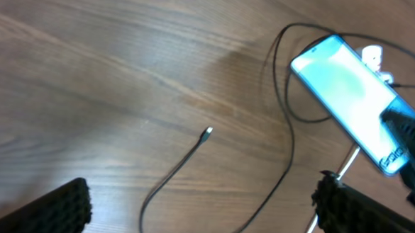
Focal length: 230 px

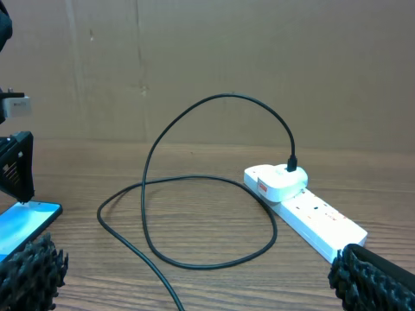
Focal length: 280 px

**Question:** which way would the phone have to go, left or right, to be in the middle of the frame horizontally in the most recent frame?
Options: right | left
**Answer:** right

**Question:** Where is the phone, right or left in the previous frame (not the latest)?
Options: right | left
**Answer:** right

